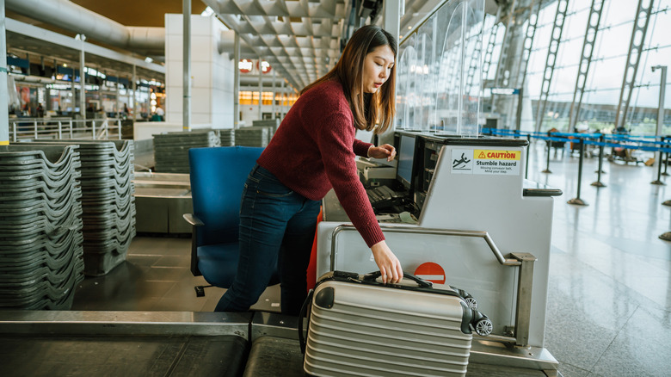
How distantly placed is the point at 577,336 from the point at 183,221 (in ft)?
12.2

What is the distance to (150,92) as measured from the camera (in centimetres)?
3781

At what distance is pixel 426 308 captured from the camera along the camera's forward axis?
1.39 meters

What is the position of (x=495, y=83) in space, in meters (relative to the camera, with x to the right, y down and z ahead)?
(6.59, -4.29, 19.36)

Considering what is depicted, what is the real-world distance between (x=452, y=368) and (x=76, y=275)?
8.63ft

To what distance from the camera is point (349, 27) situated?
7.79 meters

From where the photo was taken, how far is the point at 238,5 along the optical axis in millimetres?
7652

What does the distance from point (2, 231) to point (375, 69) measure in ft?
7.06

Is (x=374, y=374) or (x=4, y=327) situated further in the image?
(x=4, y=327)

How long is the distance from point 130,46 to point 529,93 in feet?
52.7

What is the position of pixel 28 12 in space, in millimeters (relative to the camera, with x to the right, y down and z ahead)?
(-8138, -4668, 12516)

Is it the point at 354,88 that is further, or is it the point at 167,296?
the point at 167,296

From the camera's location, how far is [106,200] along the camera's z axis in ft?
12.1

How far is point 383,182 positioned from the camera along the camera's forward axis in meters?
3.09

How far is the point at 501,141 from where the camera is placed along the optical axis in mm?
1863

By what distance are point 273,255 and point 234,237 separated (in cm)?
82

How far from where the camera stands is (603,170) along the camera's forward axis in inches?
453

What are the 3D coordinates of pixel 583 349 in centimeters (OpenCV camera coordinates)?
(134, 87, 255)

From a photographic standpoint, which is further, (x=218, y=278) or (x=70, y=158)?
(x=70, y=158)

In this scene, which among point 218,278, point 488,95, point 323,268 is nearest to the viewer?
point 323,268

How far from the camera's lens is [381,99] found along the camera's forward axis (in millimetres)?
1856

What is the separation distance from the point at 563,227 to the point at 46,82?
86.5 ft

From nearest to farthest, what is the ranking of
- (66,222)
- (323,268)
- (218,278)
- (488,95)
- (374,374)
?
(374,374), (323,268), (218,278), (66,222), (488,95)
